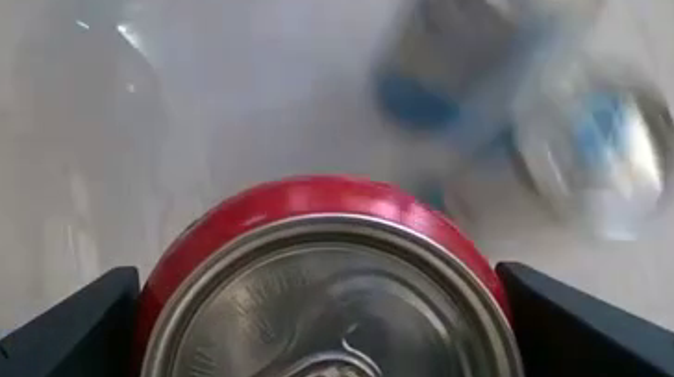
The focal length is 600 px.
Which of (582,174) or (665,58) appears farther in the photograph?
(665,58)

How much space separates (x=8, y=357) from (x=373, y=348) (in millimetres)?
44

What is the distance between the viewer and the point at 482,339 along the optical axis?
0.079 metres

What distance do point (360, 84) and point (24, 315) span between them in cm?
20.7

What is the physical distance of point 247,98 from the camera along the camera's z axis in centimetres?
31.6

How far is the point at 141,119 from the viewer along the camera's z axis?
0.305m

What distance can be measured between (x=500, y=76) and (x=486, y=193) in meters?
0.099

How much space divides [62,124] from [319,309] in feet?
0.881

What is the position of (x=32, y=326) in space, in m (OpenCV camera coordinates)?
(-0.041, 0.019, 0.076)

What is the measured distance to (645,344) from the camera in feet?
0.255

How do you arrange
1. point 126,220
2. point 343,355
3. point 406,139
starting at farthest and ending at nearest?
1. point 406,139
2. point 126,220
3. point 343,355

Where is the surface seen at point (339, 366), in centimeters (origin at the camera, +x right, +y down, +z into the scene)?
(0.0, 2.2, 7.3)

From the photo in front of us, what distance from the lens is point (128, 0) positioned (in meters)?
0.319

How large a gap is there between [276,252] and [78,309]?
0.106 feet

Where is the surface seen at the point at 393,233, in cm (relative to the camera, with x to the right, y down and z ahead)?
(0.7, 0.6, 7.7)

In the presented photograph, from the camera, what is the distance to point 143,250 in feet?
0.948

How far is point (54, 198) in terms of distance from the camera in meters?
0.288

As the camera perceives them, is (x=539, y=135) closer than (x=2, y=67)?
Yes

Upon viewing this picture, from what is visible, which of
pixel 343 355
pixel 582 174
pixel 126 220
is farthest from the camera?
pixel 126 220

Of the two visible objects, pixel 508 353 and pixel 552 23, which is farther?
pixel 552 23

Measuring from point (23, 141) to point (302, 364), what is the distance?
27.4 cm

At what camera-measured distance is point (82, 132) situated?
0.298m

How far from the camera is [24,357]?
6.7cm
